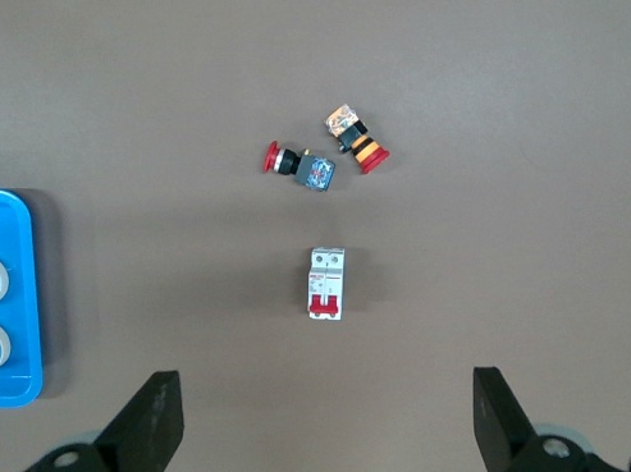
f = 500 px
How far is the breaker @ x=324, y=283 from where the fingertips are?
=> My estimate: 0.373 m.
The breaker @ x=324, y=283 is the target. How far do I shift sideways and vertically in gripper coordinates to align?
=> It's 0.024 m left and 0.075 m down.
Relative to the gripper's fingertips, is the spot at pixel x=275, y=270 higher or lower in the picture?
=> In the picture, the spot at pixel x=275, y=270 appears higher than the gripper's fingertips.
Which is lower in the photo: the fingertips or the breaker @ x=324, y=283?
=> In the photo, the fingertips appear lower than the breaker @ x=324, y=283.
